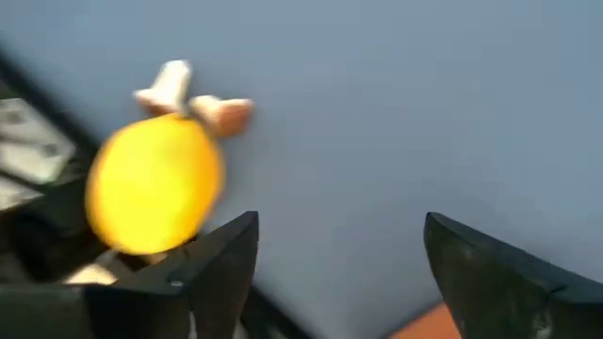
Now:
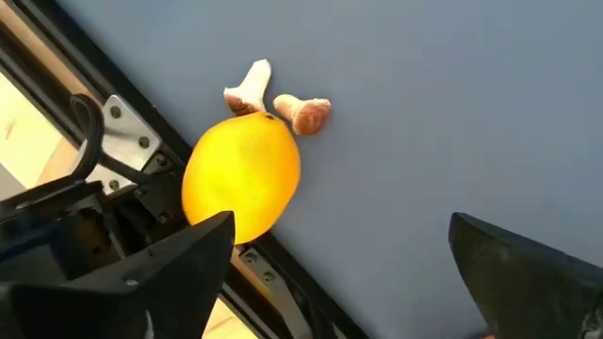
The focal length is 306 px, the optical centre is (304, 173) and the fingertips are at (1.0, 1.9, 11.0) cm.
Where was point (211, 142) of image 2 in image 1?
[118, 146]
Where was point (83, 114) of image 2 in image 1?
out of view
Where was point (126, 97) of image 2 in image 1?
[31, 101]
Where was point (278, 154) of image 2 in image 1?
[194, 156]
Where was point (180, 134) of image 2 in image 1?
[90, 139]
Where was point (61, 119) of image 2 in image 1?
out of view
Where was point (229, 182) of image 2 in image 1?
[139, 187]
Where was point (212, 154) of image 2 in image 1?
[119, 159]
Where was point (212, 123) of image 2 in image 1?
[120, 127]
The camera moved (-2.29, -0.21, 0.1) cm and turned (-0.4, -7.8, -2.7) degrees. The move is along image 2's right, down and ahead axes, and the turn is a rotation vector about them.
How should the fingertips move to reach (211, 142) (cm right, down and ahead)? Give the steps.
In image 1: (118, 146)
Lens distortion: small
With the camera's turn undone = (118, 146) rotated by (0.4, 7.8, 2.7) degrees = (172, 139)
Disparity in x = 172 − 211 = -39 px
Pixels from centre = 172 − 304 = -132 px
Depth = (focal length × move right − pixels from centre × move ahead) ÷ disparity = (306 × (-2.29) − (-132) × 0.1) ÷ (-39) = (-700.74 − (-13.2)) ÷ (-39) = -687.54 ÷ (-39) = 17.6 cm
Right of the camera = (x − centre x) × depth ÷ focal length = (211 − 304) × 17.6 ÷ 306 = -5.3 cm
Down from the camera = (y − centre y) × depth ÷ focal length = (142 − 173) × 17.6 ÷ 306 = -1.8 cm
Offset = (right, down, depth) − fingertips = (-5.3, -1.8, 17.6) − (1.0, 1.9, 11.0) = (-6.3, -3.7, 6.6) cm
Between the fingers? no
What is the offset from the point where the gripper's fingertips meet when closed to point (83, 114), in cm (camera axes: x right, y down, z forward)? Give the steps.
In image 1: out of view, so can't triangulate
Depth by eye ≈ 24.0 cm
Right of the camera ≈ -17.6 cm
Down from the camera ≈ -4.7 cm
Offset = (right, down, depth) − fingertips = (-17.6, -4.7, 24.0) − (1.0, 1.9, 11.0) = (-18.6, -6.6, 13.0) cm
Between the fingers? no
